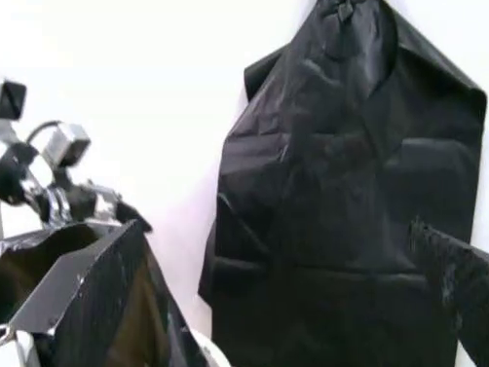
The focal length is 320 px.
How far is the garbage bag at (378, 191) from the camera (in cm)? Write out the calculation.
Real size ≈ 29.6 cm
Edge pixels: (219, 171), (473, 204)
Apparent size = √((473 - 219)² + (204 - 171)²) = 256 px
Depth = focal length · real size / apparent size = 320 · 29.6 / 256 = 37.0 cm
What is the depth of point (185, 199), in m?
0.49
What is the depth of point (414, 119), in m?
0.35
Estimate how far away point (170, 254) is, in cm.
51.5
